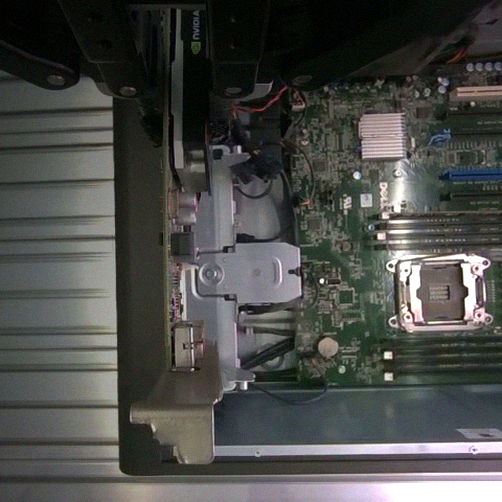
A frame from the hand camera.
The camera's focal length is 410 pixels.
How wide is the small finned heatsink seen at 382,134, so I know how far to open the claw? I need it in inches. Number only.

1.8

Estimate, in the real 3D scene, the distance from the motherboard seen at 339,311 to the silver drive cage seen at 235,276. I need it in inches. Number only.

5.5

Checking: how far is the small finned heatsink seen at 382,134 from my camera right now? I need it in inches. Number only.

16.2

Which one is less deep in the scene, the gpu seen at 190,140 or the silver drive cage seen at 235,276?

gpu

